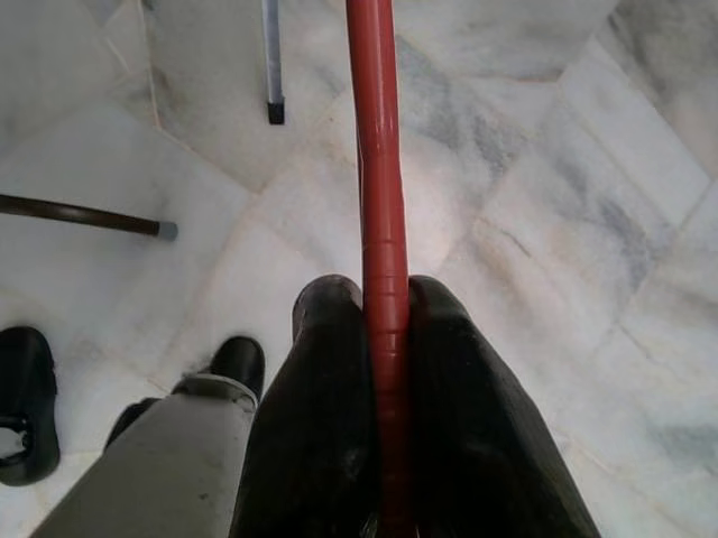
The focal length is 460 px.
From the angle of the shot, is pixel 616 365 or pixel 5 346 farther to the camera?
pixel 616 365

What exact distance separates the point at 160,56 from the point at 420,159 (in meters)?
0.396

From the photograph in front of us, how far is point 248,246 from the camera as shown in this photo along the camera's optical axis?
62.7 cm

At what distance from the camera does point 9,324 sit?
57.9 cm

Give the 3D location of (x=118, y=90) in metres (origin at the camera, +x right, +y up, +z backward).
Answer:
(-0.334, 0.245, -0.622)

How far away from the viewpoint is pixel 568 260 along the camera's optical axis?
69.8 cm

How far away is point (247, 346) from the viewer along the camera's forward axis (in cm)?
60.3

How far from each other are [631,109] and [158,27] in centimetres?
73.8

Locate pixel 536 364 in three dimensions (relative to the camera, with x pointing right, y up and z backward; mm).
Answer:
(266, -147, -681)

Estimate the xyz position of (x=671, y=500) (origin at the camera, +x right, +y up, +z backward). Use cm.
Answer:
(48.0, -35.9, -69.9)

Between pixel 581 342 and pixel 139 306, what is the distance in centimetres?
64.3

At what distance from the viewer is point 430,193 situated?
67.2 cm

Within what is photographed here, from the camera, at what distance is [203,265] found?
0.616 metres

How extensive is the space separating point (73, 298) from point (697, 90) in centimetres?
101.6

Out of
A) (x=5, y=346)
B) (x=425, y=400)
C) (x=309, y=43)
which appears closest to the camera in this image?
(x=425, y=400)

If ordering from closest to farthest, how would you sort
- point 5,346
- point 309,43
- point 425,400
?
point 425,400, point 5,346, point 309,43

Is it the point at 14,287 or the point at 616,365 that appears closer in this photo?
the point at 14,287

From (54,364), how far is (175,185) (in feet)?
0.918

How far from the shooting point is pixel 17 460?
21.70 inches

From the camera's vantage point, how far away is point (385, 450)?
0.224 feet

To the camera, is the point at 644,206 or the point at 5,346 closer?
the point at 5,346

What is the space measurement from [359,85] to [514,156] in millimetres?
672

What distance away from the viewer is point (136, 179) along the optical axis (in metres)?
0.615
